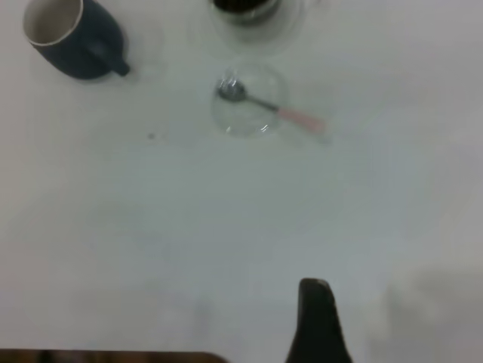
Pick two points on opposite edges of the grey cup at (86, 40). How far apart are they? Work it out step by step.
True span ~ 10.8 cm
Endpoints: (27, 40), (124, 40)
Apparent span = 124 - 27 = 97 px
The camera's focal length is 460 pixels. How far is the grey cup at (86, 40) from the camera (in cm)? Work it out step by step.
Depth = focal length * true span / apparent span = 460 * 10.8 / 97 = 51.2 cm
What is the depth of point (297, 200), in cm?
47.9
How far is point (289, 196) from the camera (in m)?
0.482
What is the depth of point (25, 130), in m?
0.598
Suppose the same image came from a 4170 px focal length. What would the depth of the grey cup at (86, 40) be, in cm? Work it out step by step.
Depth = focal length * true span / apparent span = 4170 * 10.8 / 97 = 464.3 cm
